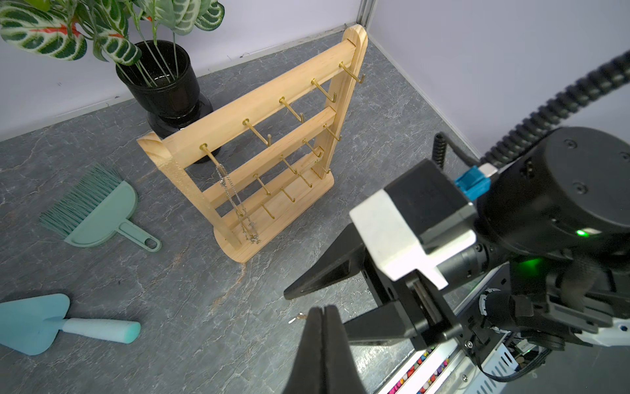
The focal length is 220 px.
Question: Need depth of the point at (569, 242) from the camera.
a) 6.8 cm
b) 11.0 cm
Answer: b

Question: Please determine whether the point at (354, 126) is closer to the camera than the point at (323, 320).
a) Yes
b) No
Answer: b

Question: Next, the distance between the point at (323, 320) and the point at (569, 242).
a) 55.5 cm
b) 12.8 cm
c) 26.7 cm
Answer: b

Question: is the point at (432, 21) nearer to camera compared to the point at (408, 351)
a) Yes
b) No
Answer: b

